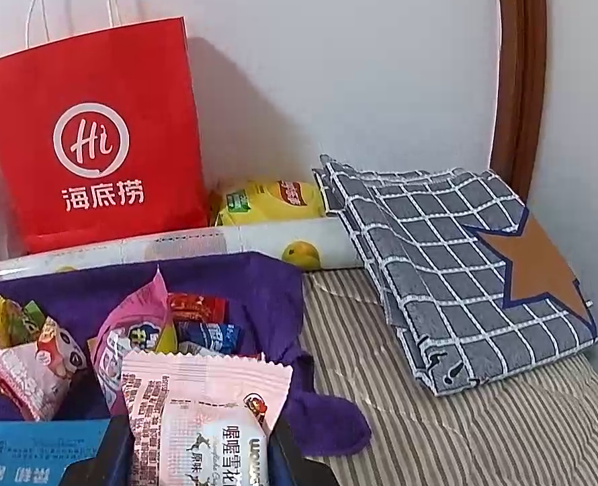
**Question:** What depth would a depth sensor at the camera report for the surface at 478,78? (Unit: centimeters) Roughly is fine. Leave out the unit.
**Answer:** 55

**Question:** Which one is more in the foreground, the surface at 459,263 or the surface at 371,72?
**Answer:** surface at 459,263

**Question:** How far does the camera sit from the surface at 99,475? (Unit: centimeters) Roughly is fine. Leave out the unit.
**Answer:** 7

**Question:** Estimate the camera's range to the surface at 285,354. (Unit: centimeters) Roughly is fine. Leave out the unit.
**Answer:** 28

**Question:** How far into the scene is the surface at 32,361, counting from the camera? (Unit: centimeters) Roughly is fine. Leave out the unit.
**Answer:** 23

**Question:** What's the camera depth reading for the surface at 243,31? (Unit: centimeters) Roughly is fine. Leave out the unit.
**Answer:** 46

